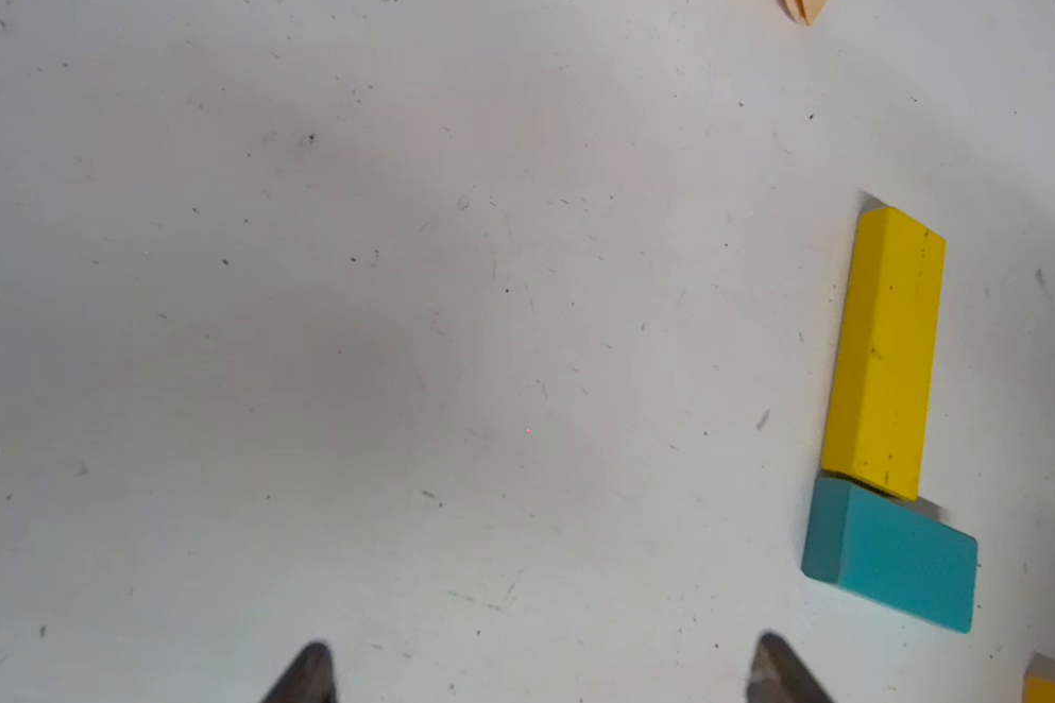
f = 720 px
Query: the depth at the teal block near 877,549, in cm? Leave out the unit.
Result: 22.1
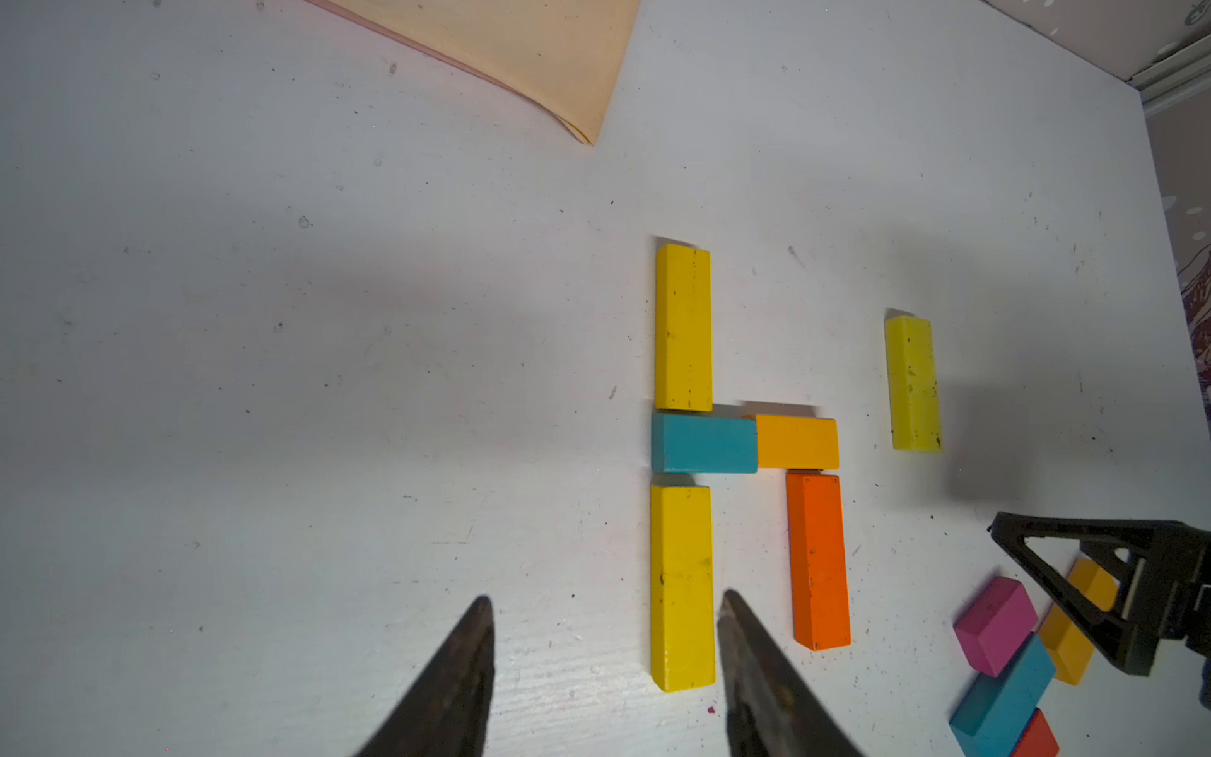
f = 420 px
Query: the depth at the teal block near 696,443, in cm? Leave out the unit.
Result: 23.0
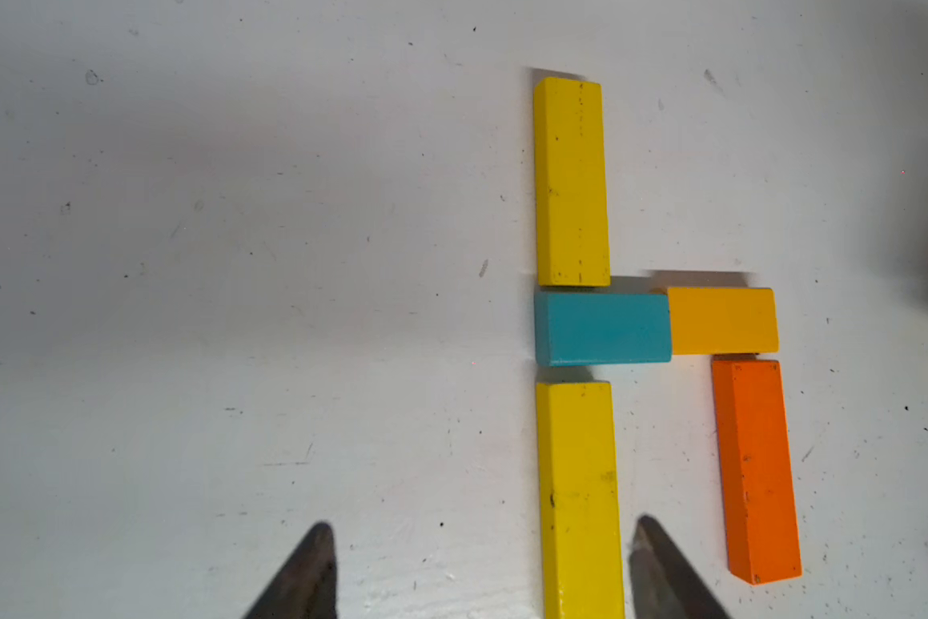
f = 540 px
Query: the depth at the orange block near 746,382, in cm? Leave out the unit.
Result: 25.1
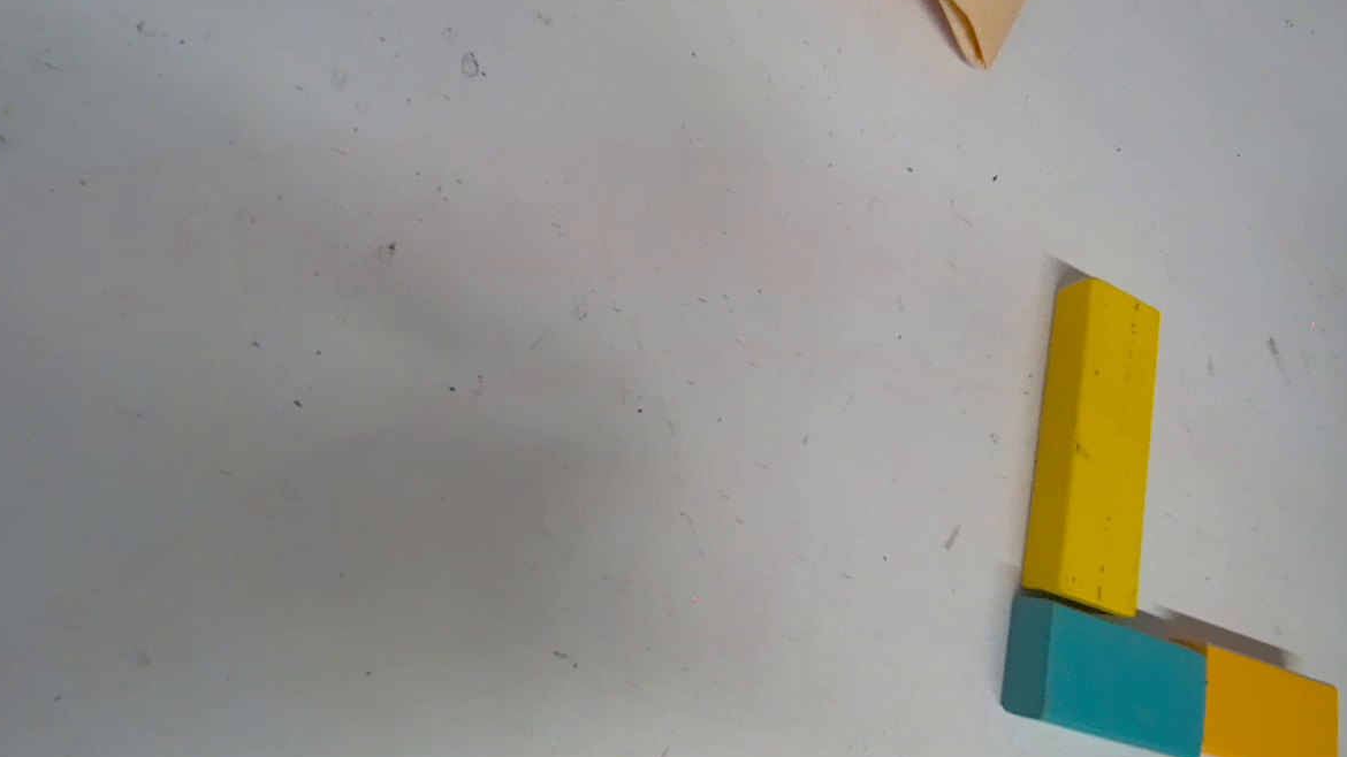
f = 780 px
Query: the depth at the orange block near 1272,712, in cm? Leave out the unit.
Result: 23.3
